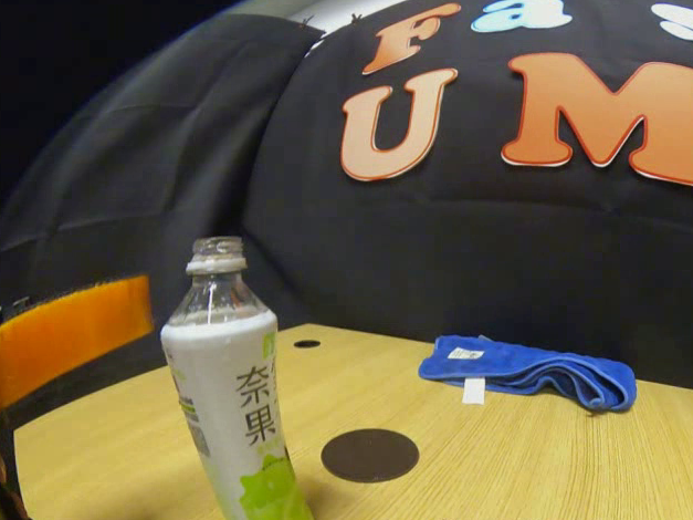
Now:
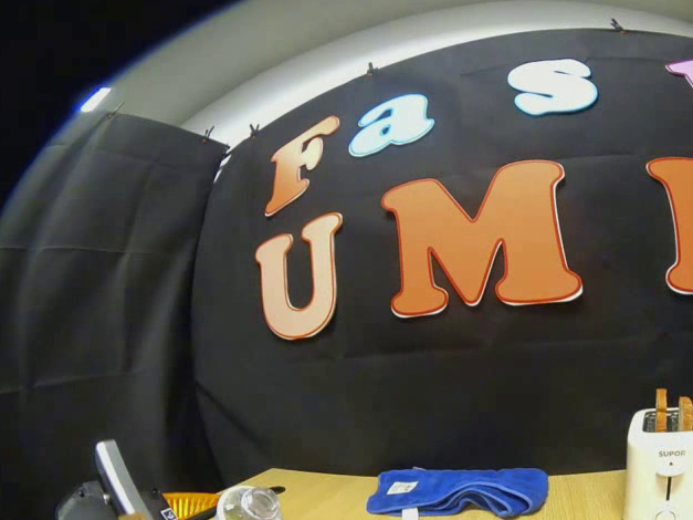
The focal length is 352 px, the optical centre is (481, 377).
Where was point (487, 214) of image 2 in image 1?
[631, 92]
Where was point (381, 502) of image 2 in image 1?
[440, 367]
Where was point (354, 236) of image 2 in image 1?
[468, 90]
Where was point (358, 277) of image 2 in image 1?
[465, 126]
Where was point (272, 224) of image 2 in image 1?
[369, 80]
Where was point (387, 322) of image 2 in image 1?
[492, 168]
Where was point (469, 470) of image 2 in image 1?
[546, 350]
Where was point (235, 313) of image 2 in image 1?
[306, 159]
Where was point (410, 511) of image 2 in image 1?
[475, 382]
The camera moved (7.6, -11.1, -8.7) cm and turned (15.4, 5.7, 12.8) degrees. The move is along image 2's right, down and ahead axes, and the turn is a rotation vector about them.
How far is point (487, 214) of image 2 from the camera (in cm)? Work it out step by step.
In image 1: (631, 92)
Lens distortion: too large to triangulate
Depth ≈ 55.3 cm
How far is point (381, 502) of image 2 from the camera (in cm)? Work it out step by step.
In image 1: (440, 367)
Lens distortion: too large to triangulate
Depth ≈ 56.2 cm
